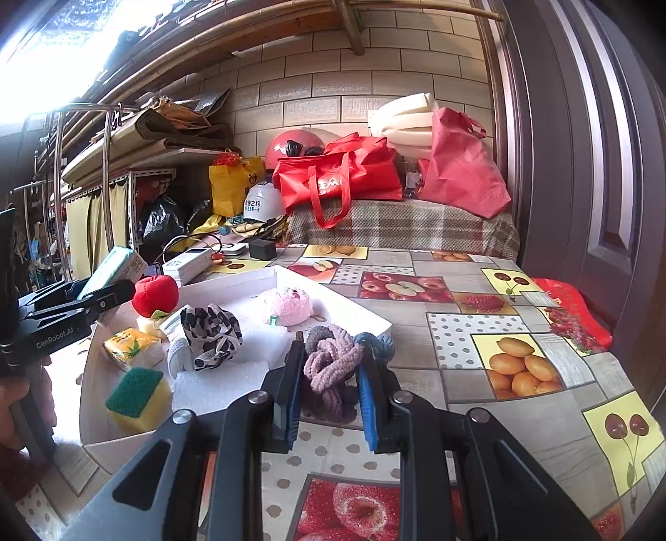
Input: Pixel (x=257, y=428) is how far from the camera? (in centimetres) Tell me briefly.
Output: Depth: 6.9 cm.
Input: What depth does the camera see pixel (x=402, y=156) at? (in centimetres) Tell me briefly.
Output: About 80.8 cm.
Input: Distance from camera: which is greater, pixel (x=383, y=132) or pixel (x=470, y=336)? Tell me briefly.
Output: Pixel (x=383, y=132) is further away.
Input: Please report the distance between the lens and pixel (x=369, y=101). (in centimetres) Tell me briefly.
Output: Looks like 90.9 cm.
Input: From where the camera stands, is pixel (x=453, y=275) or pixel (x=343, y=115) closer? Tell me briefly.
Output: It's pixel (x=453, y=275).
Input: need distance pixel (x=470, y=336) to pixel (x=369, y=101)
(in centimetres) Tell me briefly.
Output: My estimate is 105.7 cm.
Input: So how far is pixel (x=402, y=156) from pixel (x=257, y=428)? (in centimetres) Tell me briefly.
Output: Looks like 93.1 cm.
